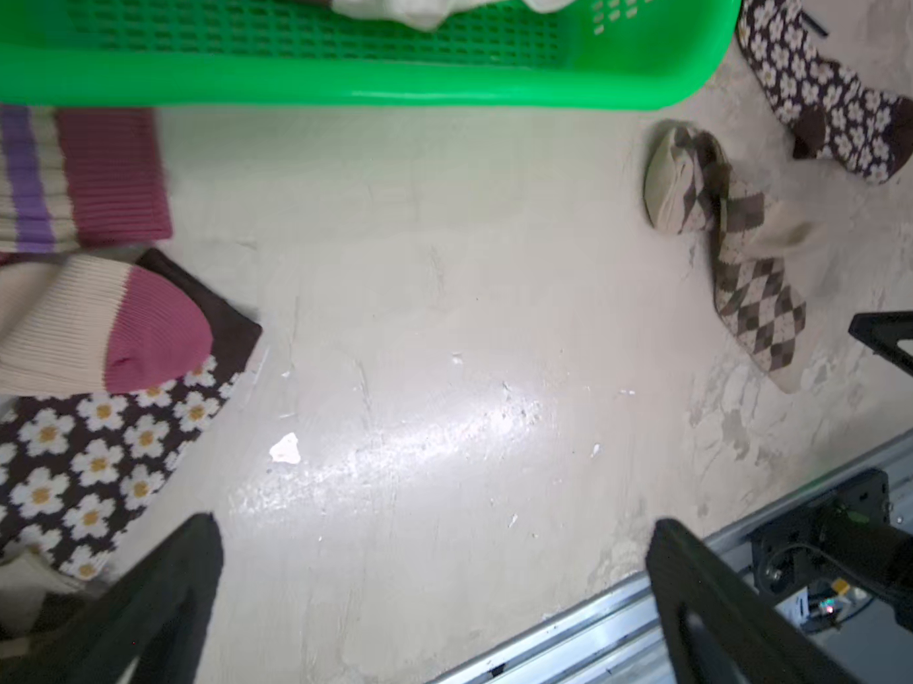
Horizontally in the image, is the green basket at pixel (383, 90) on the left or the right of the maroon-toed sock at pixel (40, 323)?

right

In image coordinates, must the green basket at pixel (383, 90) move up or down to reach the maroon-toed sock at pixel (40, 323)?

down

